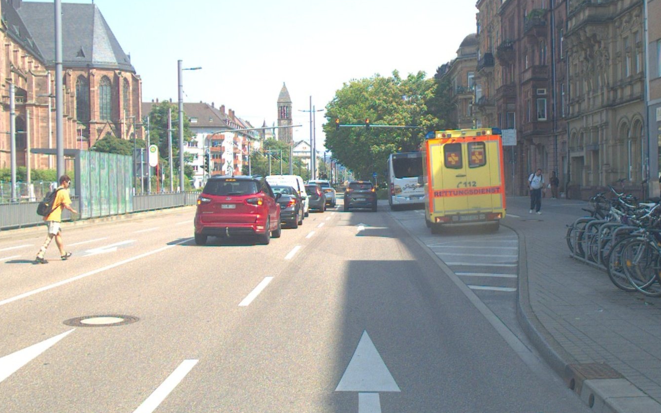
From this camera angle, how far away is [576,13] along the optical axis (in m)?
42.4

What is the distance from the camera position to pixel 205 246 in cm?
1884

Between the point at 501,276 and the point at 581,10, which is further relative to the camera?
the point at 581,10

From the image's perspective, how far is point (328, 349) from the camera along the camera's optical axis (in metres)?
7.38

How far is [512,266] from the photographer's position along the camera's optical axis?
1371 cm

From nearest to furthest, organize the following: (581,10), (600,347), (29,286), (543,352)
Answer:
(600,347) → (543,352) → (29,286) → (581,10)

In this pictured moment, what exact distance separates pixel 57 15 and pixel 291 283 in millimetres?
22238

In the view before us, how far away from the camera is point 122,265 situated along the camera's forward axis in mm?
14840

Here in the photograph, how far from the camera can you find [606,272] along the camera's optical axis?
11.4 m

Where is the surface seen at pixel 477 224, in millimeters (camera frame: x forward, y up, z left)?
(21309, -461, -3963)

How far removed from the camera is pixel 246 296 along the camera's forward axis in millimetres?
10815

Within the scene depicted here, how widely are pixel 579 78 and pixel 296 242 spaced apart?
32330 millimetres

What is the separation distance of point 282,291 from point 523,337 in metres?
4.12

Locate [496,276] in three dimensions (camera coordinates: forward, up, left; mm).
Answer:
(12529, -1068, -2642)

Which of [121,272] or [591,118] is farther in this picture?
[591,118]

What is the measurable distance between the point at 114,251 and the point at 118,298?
7.89 metres

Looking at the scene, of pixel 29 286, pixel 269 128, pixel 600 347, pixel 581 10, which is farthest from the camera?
pixel 269 128

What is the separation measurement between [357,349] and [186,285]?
5012 millimetres

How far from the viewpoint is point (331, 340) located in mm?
7802

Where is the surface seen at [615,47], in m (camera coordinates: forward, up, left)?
(39.91, 7.84, -14.67)

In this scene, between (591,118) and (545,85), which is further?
(545,85)

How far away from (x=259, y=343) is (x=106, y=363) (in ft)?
4.78

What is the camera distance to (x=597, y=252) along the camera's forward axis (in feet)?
39.6
